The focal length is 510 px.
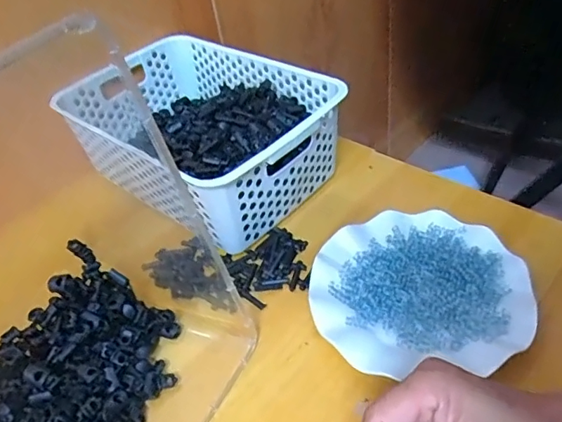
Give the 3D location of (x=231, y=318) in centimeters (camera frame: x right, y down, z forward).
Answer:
(-4.6, 9.9, 47.2)

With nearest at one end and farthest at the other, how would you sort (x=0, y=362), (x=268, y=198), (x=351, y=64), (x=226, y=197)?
(x=0, y=362), (x=226, y=197), (x=268, y=198), (x=351, y=64)

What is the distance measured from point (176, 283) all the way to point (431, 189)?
11.93 inches

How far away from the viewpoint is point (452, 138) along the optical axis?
147.0 cm

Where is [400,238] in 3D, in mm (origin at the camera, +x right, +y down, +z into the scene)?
(116, 26, 497)

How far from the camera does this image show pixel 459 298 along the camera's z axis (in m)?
0.44

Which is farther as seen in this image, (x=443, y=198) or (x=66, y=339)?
(x=443, y=198)

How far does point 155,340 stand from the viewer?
0.46 metres

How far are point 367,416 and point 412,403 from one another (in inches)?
1.08

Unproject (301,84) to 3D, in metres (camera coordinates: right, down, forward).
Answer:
(0.023, -0.145, 0.586)

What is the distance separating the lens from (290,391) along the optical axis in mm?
421

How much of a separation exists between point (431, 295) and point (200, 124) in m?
0.32

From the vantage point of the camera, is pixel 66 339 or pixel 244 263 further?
pixel 244 263

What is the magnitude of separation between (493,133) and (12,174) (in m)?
1.19

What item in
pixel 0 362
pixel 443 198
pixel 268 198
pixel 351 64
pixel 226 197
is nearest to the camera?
pixel 0 362

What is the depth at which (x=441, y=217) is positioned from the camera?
19.80 inches

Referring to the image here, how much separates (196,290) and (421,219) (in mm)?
235

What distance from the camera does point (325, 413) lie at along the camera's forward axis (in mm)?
397

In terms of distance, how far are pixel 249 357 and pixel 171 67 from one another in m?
0.43

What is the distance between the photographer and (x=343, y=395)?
15.91 inches

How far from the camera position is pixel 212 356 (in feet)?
1.47

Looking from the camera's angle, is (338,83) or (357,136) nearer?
(338,83)

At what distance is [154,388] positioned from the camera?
42.5 centimetres
